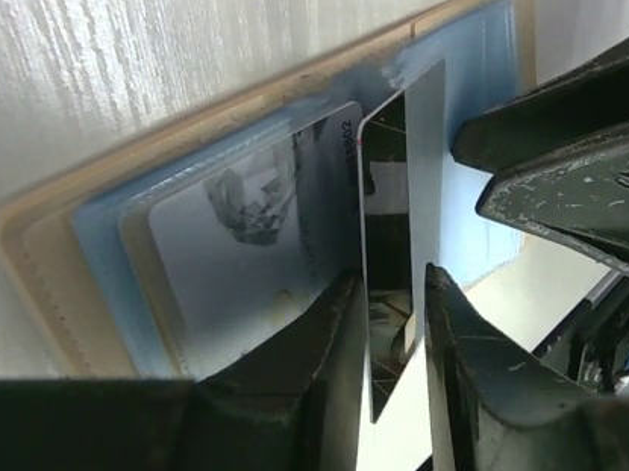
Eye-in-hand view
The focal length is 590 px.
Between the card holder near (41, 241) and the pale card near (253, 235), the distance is 0.042 m.
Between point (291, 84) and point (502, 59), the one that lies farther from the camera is point (502, 59).
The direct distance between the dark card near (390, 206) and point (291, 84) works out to 0.042 m.
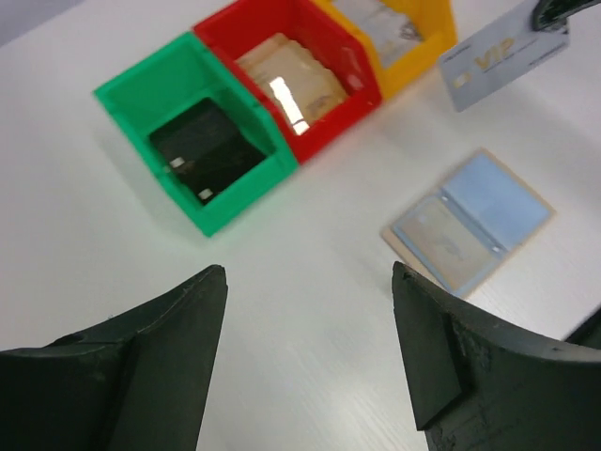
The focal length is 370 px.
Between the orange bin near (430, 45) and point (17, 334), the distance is 0.536 m.
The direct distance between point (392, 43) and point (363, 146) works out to 0.132 m.
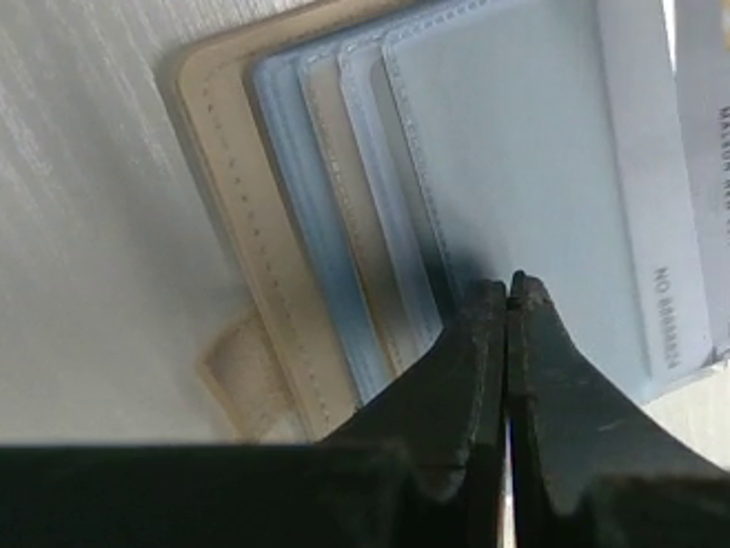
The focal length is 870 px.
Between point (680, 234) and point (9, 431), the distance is 0.116 m.
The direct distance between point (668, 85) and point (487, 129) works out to 0.035 m.
